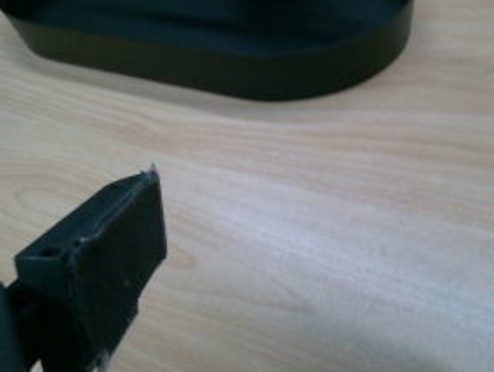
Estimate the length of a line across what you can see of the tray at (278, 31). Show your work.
True size ≈ 24.6 cm
Edges: (18, 32), (407, 32)
Apparent size = 407 - 18 = 389 px
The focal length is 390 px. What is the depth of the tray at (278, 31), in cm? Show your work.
Distance = focal length · true size / apparent size = 390 · 24.6 / 389 = 24.7 cm
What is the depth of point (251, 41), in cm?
24.7
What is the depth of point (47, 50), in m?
0.252
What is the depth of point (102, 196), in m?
0.080
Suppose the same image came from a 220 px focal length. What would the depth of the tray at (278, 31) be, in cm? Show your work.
Distance = focal length · true size / apparent size = 220 · 24.6 / 389 = 13.9 cm
